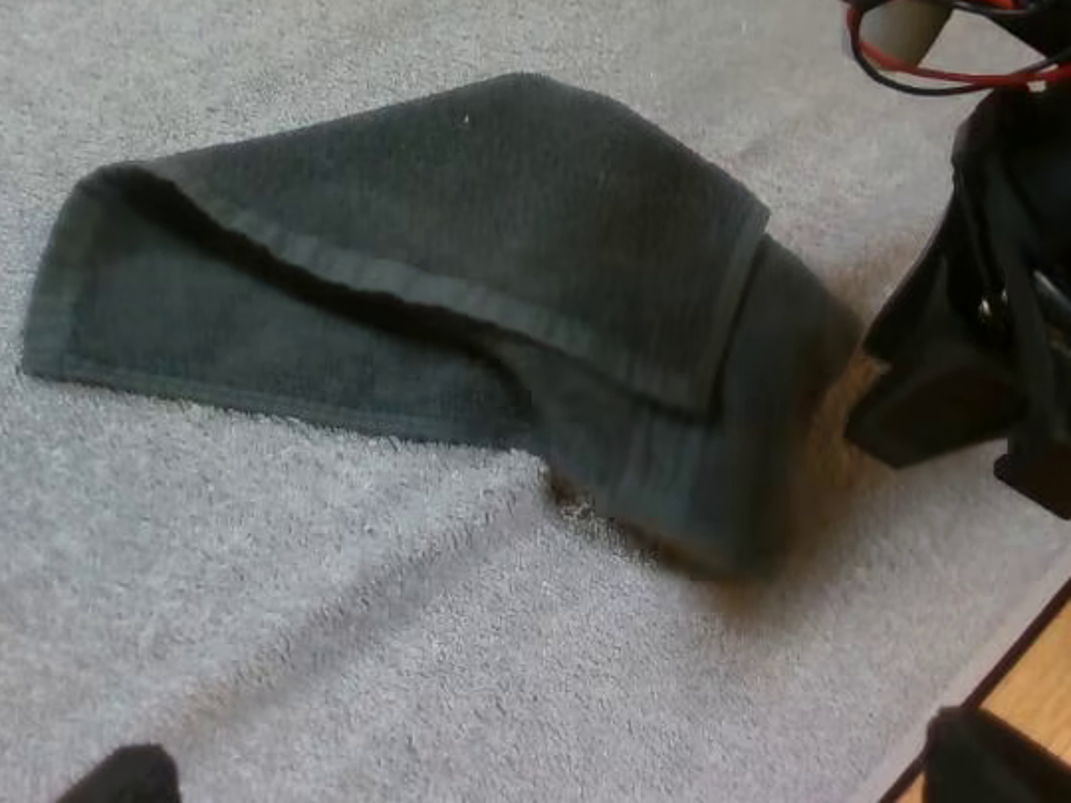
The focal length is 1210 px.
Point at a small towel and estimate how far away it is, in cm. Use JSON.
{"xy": [496, 262], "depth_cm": 40.9}
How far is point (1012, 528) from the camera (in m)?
0.425
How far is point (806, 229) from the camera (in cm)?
46.9
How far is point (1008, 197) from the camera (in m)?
0.276
